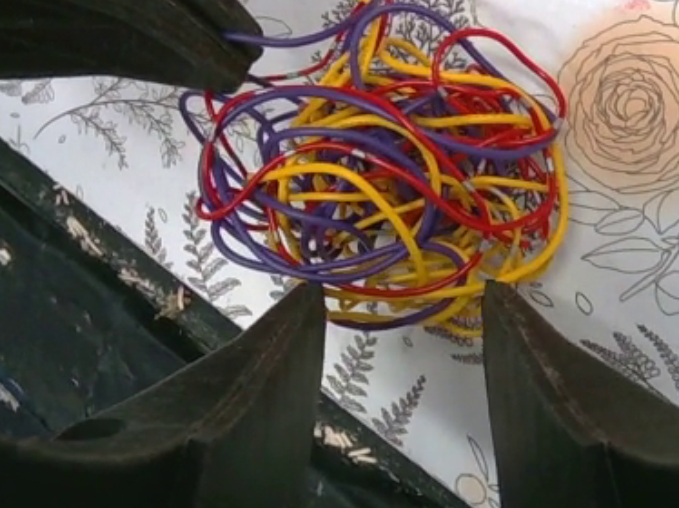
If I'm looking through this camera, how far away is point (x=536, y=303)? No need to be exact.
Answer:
about 17 centimetres
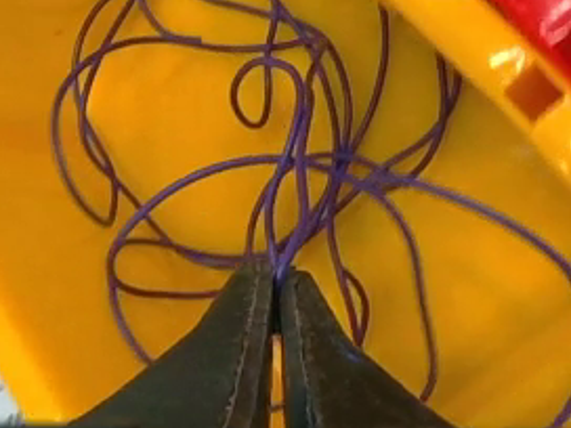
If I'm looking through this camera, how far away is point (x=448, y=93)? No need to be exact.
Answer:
about 20 centimetres
